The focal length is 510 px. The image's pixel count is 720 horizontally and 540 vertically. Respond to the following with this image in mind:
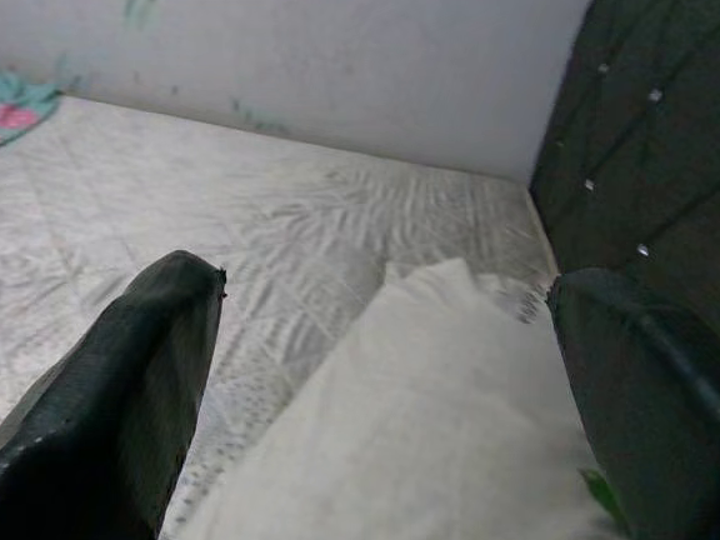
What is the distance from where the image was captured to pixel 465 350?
1.618 ft

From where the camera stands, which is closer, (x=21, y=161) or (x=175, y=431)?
(x=175, y=431)

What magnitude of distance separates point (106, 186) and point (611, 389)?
42.42 inches

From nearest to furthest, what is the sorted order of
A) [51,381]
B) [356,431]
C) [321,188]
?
[51,381] < [356,431] < [321,188]

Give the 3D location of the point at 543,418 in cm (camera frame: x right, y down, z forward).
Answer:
(15.0, 12.1, 42.9)

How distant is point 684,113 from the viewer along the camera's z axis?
640mm

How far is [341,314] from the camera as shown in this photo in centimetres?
76.9

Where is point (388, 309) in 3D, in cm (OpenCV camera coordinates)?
(3.2, 4.5, 59.9)

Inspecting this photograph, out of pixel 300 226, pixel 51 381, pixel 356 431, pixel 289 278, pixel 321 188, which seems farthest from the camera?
pixel 321 188

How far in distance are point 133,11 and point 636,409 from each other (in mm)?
1557

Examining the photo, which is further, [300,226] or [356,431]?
[300,226]

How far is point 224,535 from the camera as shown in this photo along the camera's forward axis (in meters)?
0.346

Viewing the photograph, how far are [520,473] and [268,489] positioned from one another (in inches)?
7.23

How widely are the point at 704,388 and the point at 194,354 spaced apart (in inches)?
2.83

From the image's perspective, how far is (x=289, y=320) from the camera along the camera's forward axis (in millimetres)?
738

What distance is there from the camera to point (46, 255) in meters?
0.776

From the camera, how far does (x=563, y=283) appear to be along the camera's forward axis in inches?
4.06

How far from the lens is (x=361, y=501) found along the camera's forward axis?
1.152ft

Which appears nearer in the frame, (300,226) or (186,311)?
(186,311)

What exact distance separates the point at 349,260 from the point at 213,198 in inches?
12.92

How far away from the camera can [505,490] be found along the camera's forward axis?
36.6cm

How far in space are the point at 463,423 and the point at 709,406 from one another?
365 mm

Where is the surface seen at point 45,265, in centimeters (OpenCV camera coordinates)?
(-46.9, -0.7, 75.4)
